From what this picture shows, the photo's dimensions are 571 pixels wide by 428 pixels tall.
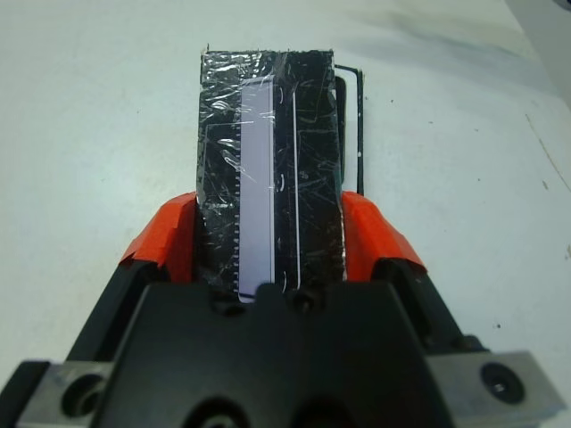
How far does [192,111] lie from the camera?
174mm

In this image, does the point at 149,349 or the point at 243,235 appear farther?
the point at 243,235

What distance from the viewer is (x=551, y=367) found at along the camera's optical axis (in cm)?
11.6

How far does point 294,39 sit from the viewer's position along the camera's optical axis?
0.746 feet

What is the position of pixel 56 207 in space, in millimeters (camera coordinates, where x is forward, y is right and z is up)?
(132, -105, 9)

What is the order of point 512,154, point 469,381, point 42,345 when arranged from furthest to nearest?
point 512,154
point 42,345
point 469,381

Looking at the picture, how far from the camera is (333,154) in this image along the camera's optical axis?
11.8 cm

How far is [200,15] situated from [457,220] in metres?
0.26

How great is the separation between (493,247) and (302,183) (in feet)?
0.38

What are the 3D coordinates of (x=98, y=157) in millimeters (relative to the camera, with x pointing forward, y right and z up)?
(149, -95, 37)

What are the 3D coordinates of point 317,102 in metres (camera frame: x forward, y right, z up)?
(0.123, 0.022, 0.056)

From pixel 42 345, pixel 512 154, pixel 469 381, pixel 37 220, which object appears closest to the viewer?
pixel 469 381

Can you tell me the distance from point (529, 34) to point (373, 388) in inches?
17.39

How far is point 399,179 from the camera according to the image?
0.16m

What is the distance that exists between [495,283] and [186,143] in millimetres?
183

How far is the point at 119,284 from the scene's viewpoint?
7.1cm

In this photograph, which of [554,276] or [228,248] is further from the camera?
[554,276]

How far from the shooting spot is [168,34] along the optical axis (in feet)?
0.70

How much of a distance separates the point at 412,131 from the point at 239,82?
0.414 ft

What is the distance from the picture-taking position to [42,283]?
0.11m

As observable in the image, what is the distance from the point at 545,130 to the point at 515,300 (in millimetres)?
160

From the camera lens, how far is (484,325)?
123 millimetres

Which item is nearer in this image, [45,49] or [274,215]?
[274,215]
